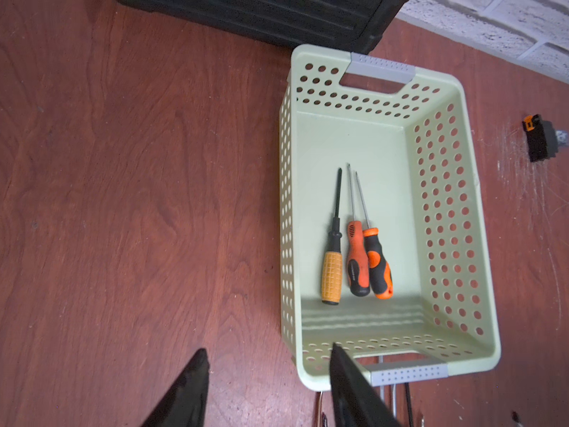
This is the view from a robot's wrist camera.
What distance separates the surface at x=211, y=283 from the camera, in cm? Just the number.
25.5
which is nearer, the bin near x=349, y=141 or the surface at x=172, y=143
surface at x=172, y=143
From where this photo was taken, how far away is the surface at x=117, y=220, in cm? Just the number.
24.2
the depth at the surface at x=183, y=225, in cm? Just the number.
25.9
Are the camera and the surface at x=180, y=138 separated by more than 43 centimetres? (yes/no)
No.
